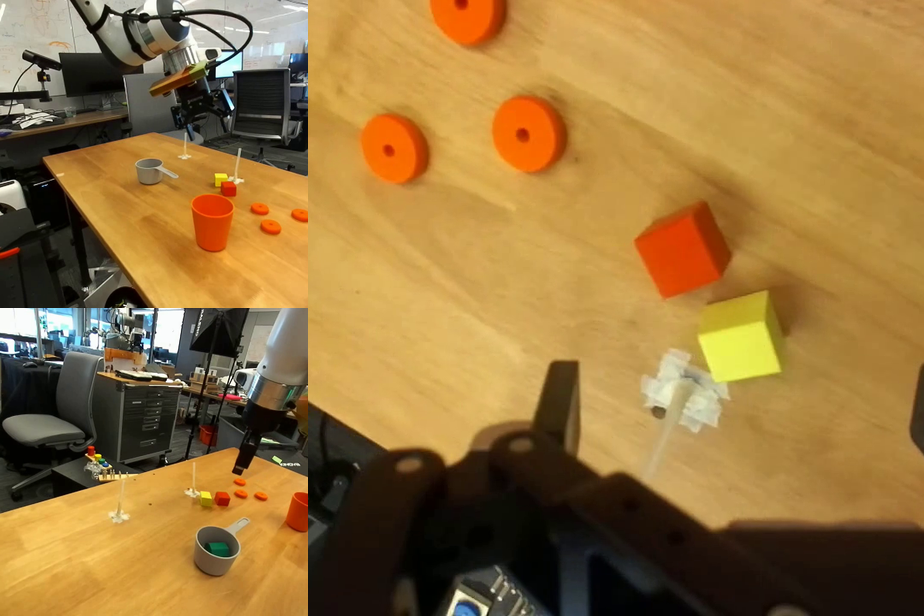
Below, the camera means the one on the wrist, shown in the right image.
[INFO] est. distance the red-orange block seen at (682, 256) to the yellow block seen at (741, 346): 5.2 centimeters.
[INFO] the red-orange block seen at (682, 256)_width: 4.0 centimeters.
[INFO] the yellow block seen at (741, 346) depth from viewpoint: 29.9 centimeters.
